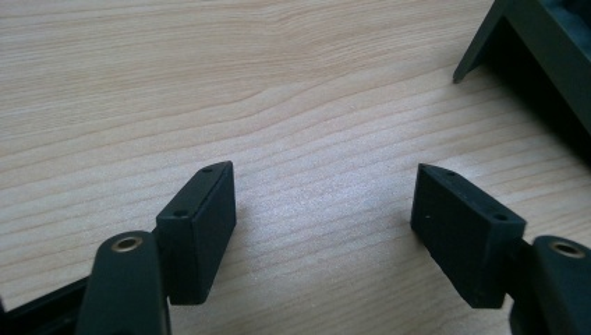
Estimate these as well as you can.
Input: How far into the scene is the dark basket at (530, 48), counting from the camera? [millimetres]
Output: 110
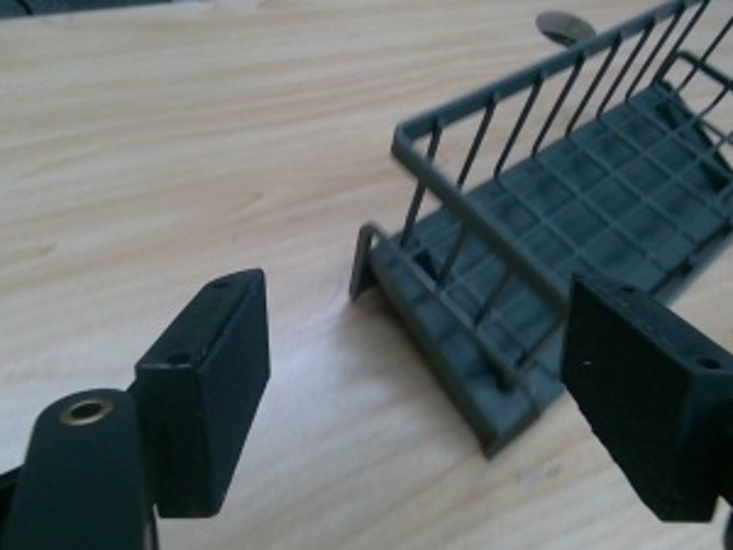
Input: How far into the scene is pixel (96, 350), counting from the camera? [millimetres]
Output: 217
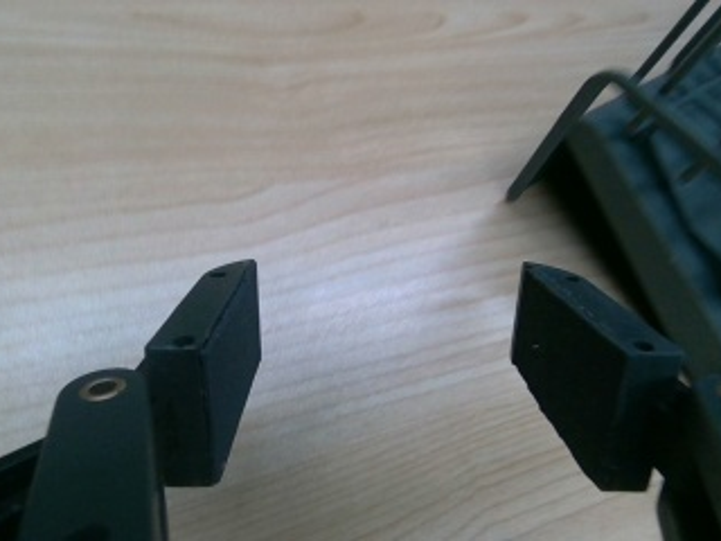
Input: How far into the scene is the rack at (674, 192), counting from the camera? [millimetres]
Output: 155
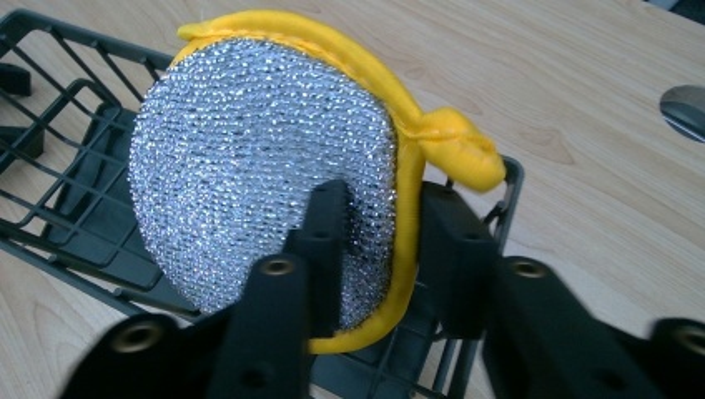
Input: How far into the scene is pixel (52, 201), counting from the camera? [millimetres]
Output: 210
